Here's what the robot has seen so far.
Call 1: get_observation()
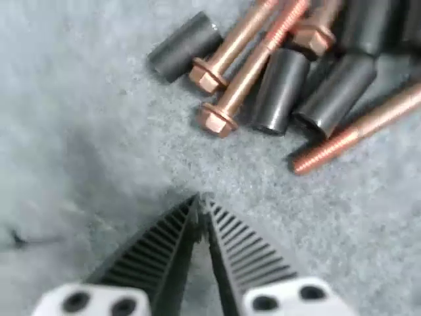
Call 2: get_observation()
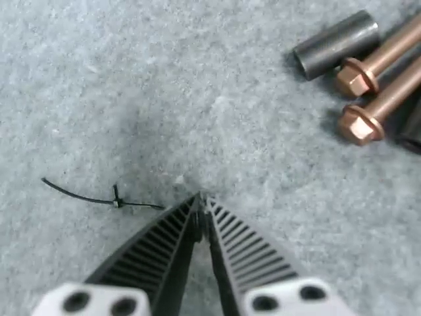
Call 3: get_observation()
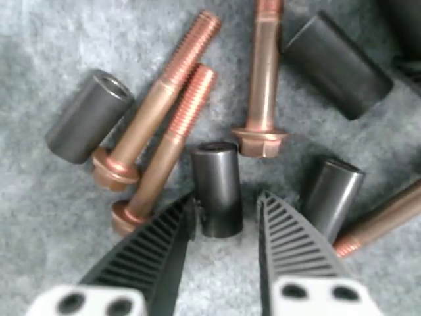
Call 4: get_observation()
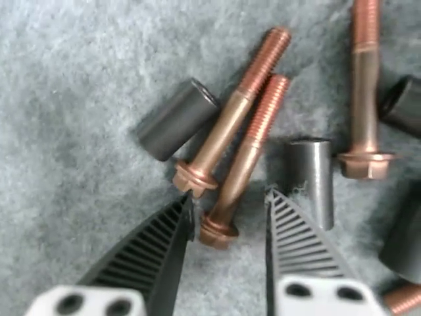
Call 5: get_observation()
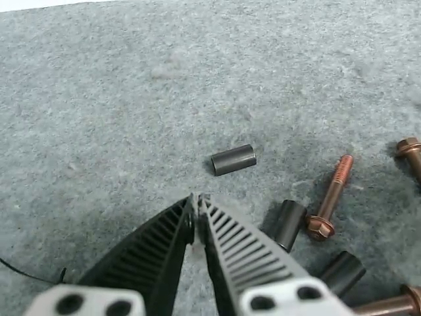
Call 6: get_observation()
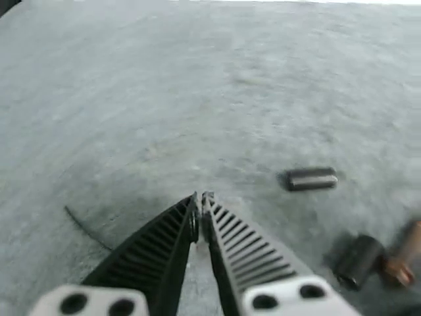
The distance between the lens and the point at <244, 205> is 22.6 centimeters.
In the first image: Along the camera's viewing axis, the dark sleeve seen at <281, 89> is 12.1 centimeters out.
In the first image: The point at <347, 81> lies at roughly 11.5 centimeters from the camera.
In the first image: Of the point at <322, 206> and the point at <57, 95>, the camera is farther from the point at <57, 95>.
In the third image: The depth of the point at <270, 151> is 11.3 centimeters.
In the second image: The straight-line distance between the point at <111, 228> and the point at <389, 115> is 15.2 centimeters.
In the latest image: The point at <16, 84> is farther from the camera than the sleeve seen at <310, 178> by 10.7 centimeters.
